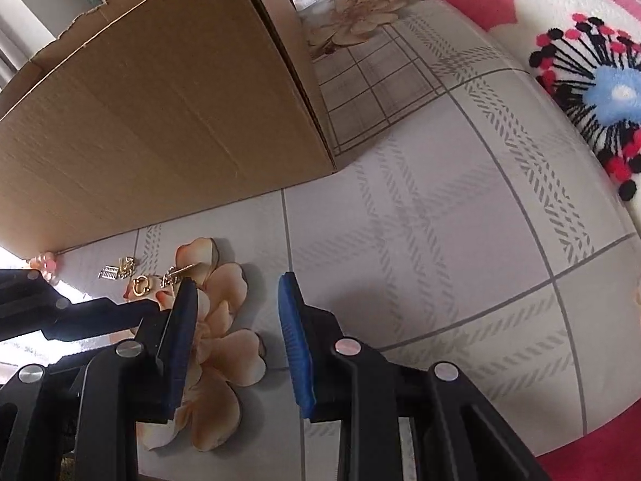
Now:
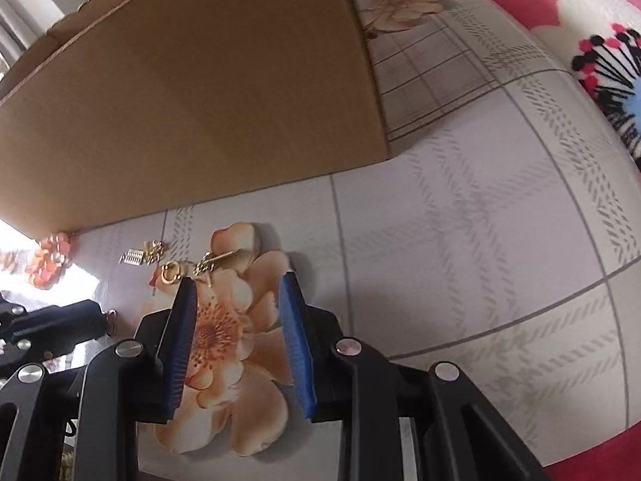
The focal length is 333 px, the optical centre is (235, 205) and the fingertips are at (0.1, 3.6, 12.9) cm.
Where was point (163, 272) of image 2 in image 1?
[135, 285]
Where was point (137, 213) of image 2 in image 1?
[113, 232]
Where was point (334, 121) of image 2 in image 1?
[273, 141]
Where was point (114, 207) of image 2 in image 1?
[92, 228]
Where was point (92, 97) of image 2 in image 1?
[57, 133]
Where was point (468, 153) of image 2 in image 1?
[412, 161]
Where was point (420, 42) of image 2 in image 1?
[373, 53]
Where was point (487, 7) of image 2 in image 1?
[444, 12]
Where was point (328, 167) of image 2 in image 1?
[279, 183]
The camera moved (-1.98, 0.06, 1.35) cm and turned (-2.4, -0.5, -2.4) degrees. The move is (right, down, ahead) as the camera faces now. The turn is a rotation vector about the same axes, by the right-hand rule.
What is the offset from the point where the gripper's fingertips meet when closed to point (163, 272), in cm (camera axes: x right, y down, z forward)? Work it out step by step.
In image 1: (135, 285)
Lens distortion: too large to triangulate
Estimated depth: about 17.2 cm
Right of the camera: about -3.8 cm
Down from the camera: about 3.6 cm
Offset = (right, down, depth) - fingertips = (-3.8, 3.6, 17.2) - (0.1, 3.6, 12.9) = (-3.9, 0.0, 4.3) cm
Is that point where the fingertips would close? no
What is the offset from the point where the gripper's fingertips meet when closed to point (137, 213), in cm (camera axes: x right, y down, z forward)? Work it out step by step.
In image 1: (113, 232)
Lens distortion: too large to triangulate
Estimated depth: about 20.0 cm
Right of the camera = (x - centre x) * depth / focal length = (137 - 235) * 20.0 / 333 = -5.9 cm
Down from the camera = (y - centre y) * depth / focal length = (213 - 205) * 20.0 / 333 = 0.5 cm
Offset = (right, down, depth) - fingertips = (-5.9, 0.5, 20.0) - (0.1, 3.6, 12.9) = (-6.0, -3.1, 7.1) cm
Is that point where the fingertips would close? no
